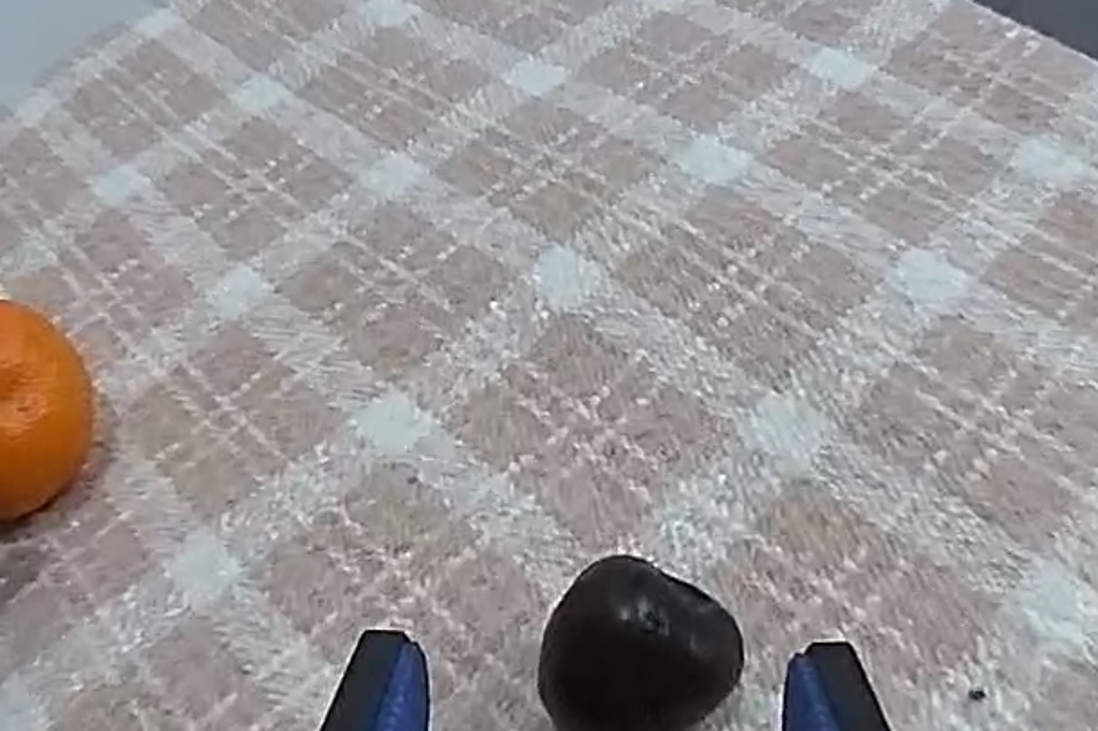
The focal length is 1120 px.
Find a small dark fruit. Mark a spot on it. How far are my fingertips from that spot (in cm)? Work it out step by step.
Where the fingertips would meet: at (603, 694), depth: about 12.9 cm
Small dark fruit: at (642, 657), depth: about 13.0 cm
Forward = object depth - fingertip depth = 13.0 - 12.9 = 0.1 cm
Right of the fingertips: about 0.5 cm
Down from the fingertips: about -0.4 cm
Total distance = sqrt(forward^2 + right^2 + down^2) = sqrt(0.1^2 + 0.5^2 + (-0.4)^2) = 0.6 cm
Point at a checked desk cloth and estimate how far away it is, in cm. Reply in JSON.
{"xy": [768, 188], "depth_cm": 19.7}
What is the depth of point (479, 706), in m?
0.146
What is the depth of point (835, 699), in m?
0.105
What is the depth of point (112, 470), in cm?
17.9
